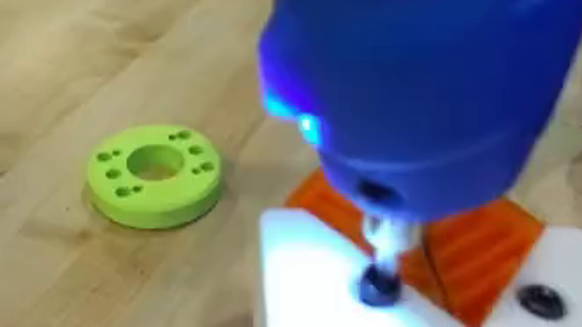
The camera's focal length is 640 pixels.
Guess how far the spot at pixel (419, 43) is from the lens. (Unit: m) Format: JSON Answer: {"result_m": 0.096}
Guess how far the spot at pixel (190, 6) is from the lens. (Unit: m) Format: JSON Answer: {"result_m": 0.637}
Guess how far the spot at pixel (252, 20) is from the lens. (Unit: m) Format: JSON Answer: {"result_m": 0.622}
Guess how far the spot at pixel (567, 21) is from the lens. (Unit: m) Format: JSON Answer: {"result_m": 0.102}
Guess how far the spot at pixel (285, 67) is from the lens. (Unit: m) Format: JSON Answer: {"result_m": 0.102}
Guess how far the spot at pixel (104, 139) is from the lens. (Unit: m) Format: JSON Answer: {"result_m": 0.456}
